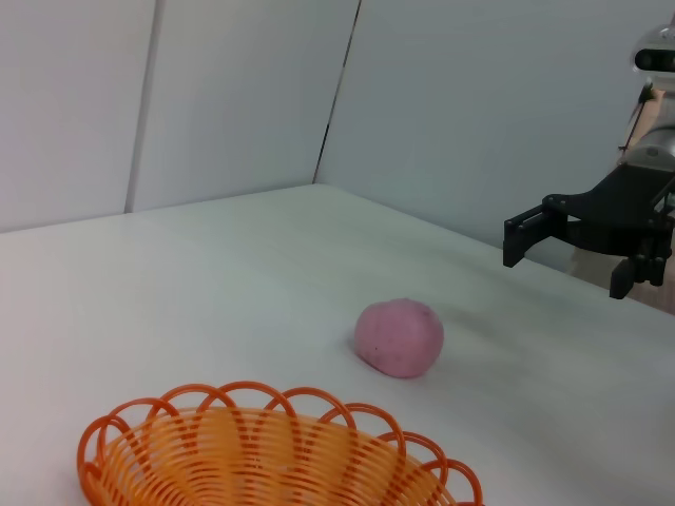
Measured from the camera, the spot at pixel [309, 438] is 32.6 cm away.
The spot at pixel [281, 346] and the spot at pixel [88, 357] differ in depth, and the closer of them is the spot at pixel [88, 357].
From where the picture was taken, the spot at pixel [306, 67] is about 84.7 cm away.
